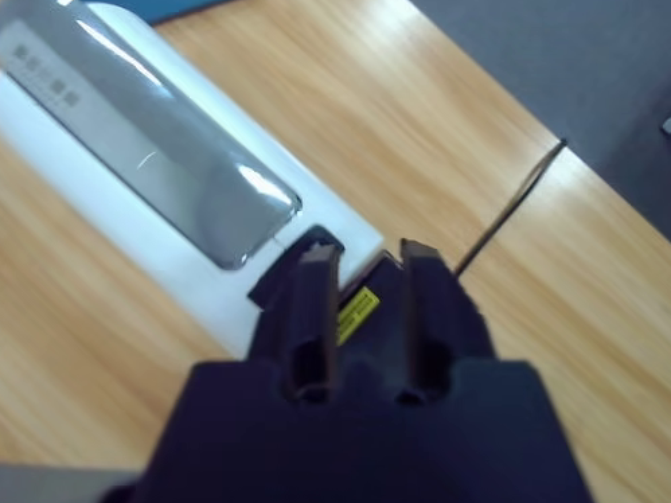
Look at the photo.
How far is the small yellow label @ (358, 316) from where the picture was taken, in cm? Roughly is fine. 23
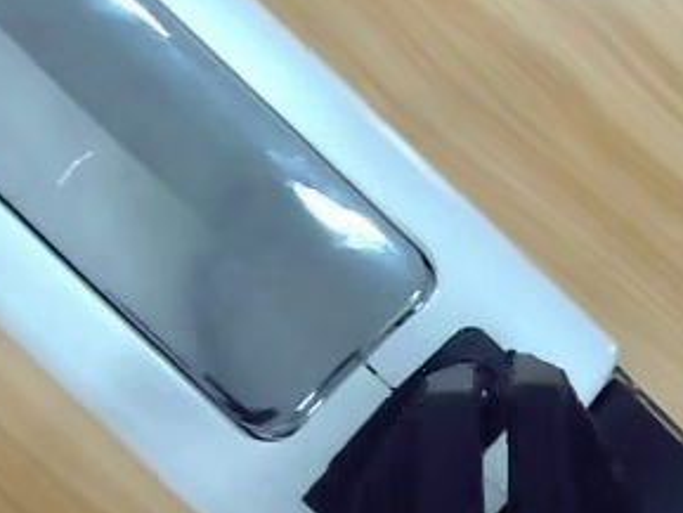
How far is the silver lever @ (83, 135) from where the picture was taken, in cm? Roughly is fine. 15
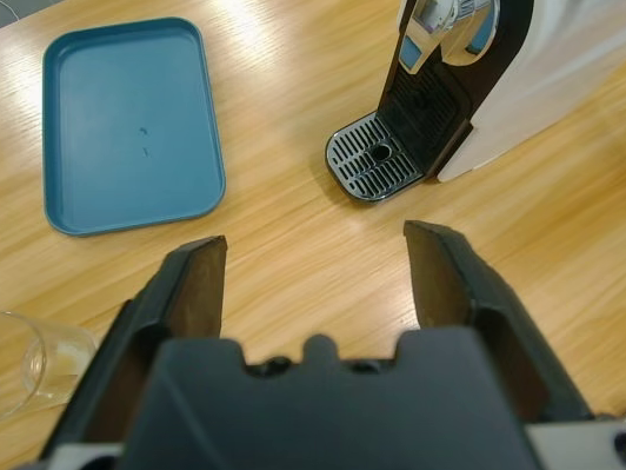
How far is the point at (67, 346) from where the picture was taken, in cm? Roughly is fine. 25
